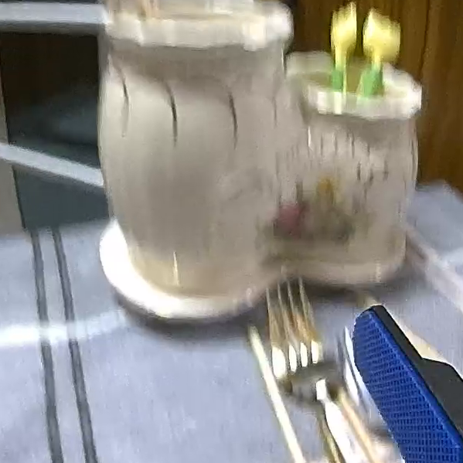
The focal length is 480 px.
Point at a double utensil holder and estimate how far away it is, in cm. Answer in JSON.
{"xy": [241, 173], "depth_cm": 19.4}
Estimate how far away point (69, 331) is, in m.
0.238
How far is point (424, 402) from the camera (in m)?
0.073
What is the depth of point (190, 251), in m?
0.216
